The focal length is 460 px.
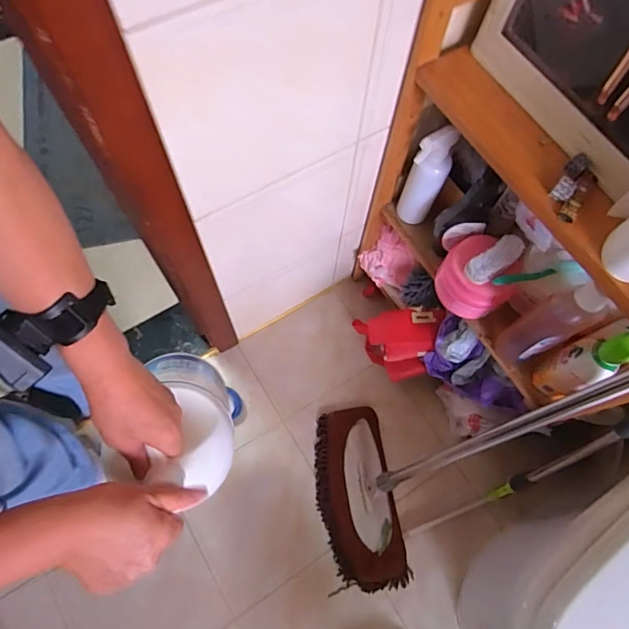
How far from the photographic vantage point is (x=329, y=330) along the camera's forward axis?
1206 millimetres

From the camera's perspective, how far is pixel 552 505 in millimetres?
1070

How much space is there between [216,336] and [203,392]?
582 mm

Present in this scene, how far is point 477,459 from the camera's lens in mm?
1089

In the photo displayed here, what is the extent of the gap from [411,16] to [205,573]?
1108 mm

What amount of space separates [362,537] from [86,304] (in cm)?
88.7

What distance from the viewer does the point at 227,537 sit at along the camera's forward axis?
3.471 feet

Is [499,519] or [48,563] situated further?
[499,519]

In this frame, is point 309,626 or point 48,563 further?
point 309,626

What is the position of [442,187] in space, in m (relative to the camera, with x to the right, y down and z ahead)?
(0.235, -0.234, 0.854)

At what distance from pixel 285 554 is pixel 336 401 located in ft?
1.190

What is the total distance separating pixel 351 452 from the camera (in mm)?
1100

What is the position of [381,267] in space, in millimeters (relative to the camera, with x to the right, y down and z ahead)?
(161, -113, 1118)

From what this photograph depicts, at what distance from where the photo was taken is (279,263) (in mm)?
957

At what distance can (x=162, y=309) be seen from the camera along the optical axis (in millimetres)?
1187

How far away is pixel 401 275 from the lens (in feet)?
3.688

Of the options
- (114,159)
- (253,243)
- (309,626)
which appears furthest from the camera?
(309,626)

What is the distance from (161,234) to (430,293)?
61.7 centimetres

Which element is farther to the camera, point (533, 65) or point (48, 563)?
point (533, 65)

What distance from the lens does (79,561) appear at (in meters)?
0.375

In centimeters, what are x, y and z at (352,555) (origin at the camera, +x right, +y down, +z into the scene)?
(8.4, 53.6, 103.3)

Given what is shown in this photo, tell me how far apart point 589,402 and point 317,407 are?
0.667 metres

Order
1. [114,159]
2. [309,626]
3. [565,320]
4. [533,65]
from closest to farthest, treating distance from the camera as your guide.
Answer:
[114,159] → [533,65] → [565,320] → [309,626]
